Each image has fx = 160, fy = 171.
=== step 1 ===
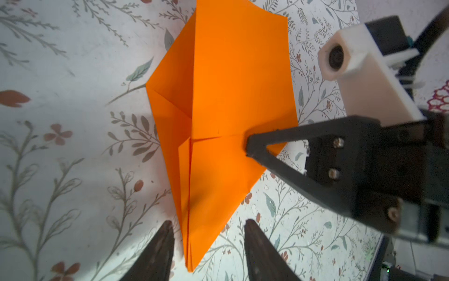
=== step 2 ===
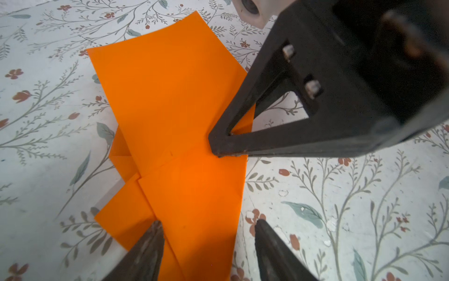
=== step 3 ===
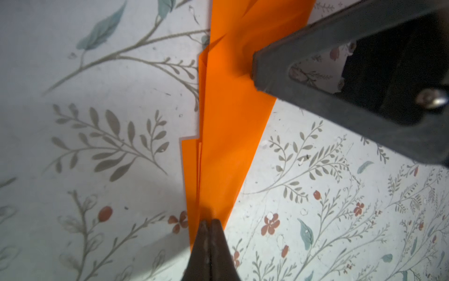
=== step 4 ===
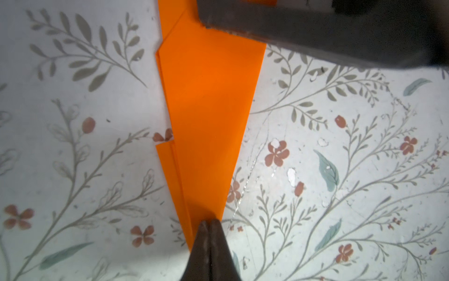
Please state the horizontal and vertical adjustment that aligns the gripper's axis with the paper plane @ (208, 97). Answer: 0.0 inches to the left, then 2.7 inches up
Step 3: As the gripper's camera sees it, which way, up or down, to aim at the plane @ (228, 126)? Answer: Up
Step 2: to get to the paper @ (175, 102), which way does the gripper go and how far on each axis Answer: 1.0 inches to the left, then 2.3 inches up, then 2.1 inches forward
